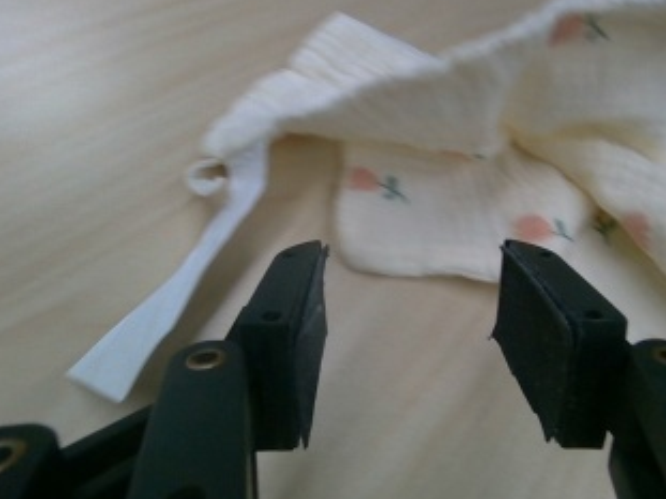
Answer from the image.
Q1. I need to know which of the spot at [165, 78] and the spot at [465, 22] is farther from the camera.
A1. spot at [465, 22]

Q2. How far apart are the spot at [63, 63] and the spot at [545, 356] in real space, point to point in inches?
A2. 9.0

Q3. The spot at [63, 63] and the spot at [664, 219]: which is further from the camera?
A3. spot at [63, 63]

Q4. Would you say the spot at [322, 133] sits under 3 inches away from the camera?
A4. No.

Q5. is the spot at [545, 356] behind the spot at [144, 52] depth-wise
A5. No.

